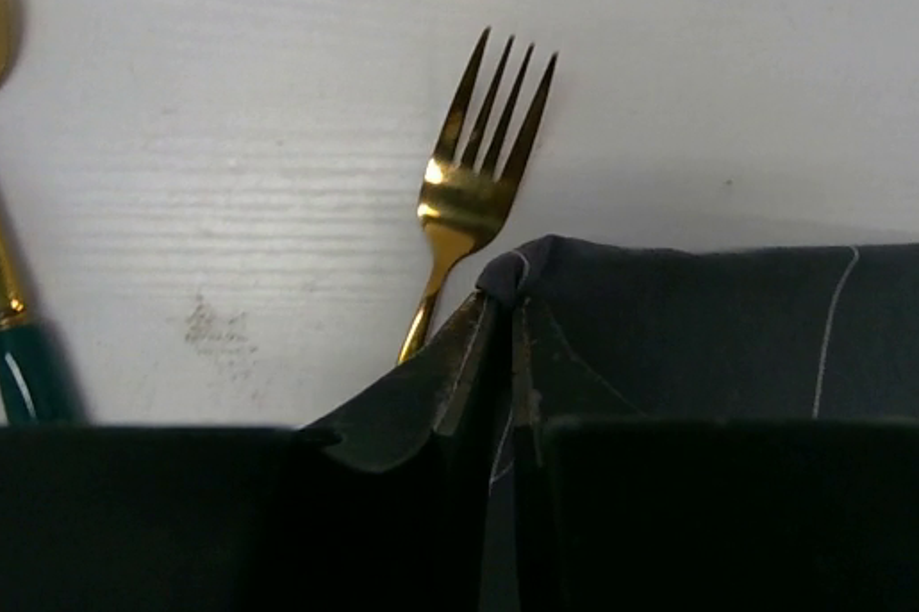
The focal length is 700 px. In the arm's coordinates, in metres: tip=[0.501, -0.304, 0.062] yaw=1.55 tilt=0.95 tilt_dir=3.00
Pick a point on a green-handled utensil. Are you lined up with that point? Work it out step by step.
Green-handled utensil: pixel (27, 364)
Spot straight below the gripper: (490, 301)
Offset right in the image ≈ -0.111 m
Offset up in the image ≈ -0.014 m
Image right, in the arm's axes = (cos(yaw), sin(yaw)) = (cos(1.55), sin(1.55)) = (0.021, 1.000)
Image up, in the arm's axes = (-sin(yaw), cos(yaw)) = (-1.000, 0.021)
Move = offset right * image right + offset up * image up = -0.111 * (0.021, 1.000) + (-0.014) * (-1.000, 0.021) = (0.012, -0.111) m
Goal = tip + move = (0.501, -0.304) + (0.012, -0.111) = (0.513, -0.415) m
Distance to move = sqrt(0.012^2 + (-0.111)^2) = 0.112 m
Lined up (within 0.02 m)? 0.112 >= 0.02, so no
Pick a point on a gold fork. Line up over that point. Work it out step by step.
Gold fork: pixel (463, 200)
Spot straight below the gripper: (490, 301)
Offset right in the image ≈ -0.008 m
Offset up in the image ≈ 0.026 m
Image right, in the arm's axes = (cos(yaw), sin(yaw)) = (cos(1.55), sin(1.55)) = (0.021, 1.000)
Image up, in the arm's axes = (-sin(yaw), cos(yaw)) = (-1.000, 0.021)
Move = offset right * image right + offset up * image up = -0.008 * (0.021, 1.000) + 0.026 * (-1.000, 0.021) = (-0.026, -0.007) m
Goal = tip + move = (0.501, -0.304) + (-0.026, -0.007) = (0.475, -0.311) m
Distance to move = sqrt((-0.026)^2 + (-0.007)^2) = 0.027 m
Lined up to begin with (within 0.02 m)? 0.027 >= 0.02, so no
